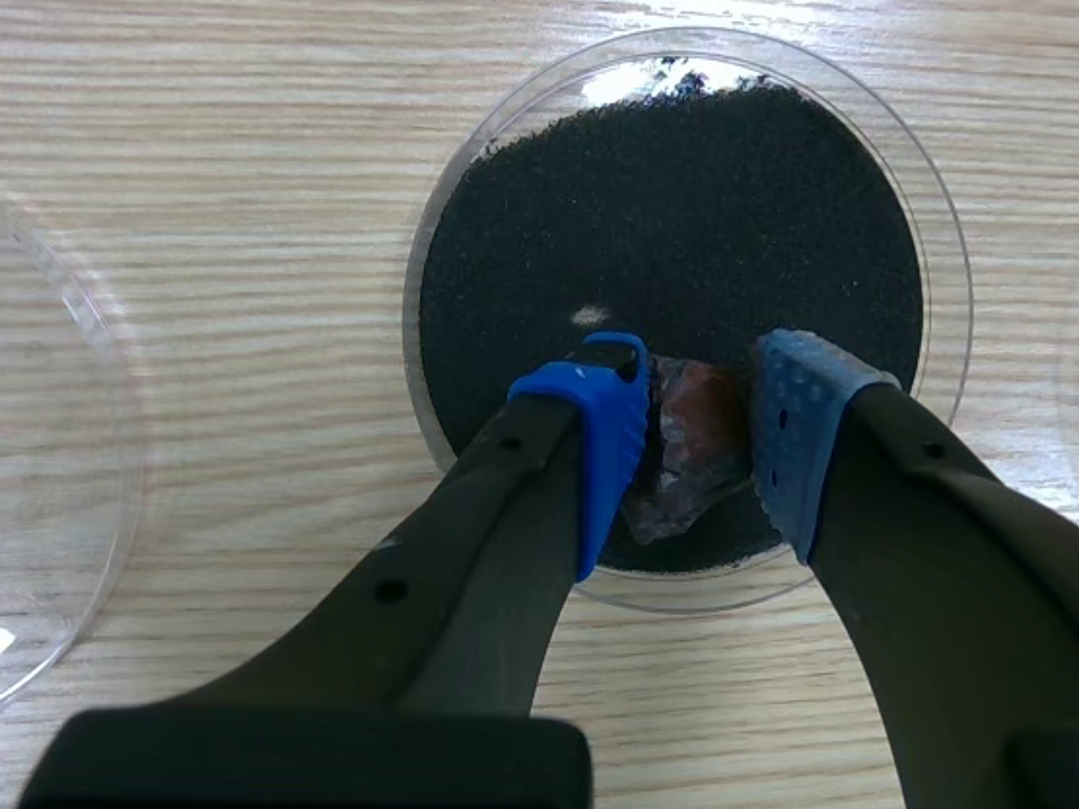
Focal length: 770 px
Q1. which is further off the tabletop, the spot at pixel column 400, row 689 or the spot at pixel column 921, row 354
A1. The spot at pixel column 400, row 689

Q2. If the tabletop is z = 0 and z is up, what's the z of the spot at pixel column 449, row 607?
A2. ~0.054 m

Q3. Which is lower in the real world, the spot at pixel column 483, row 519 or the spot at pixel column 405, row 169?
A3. The spot at pixel column 405, row 169

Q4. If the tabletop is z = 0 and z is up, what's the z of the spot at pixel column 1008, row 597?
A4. ~0.060 m

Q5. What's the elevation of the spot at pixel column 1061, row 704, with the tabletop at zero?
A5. ~0.069 m

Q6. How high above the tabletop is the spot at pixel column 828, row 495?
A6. ~0.017 m

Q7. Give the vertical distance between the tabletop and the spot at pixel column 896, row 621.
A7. ~0.038 m

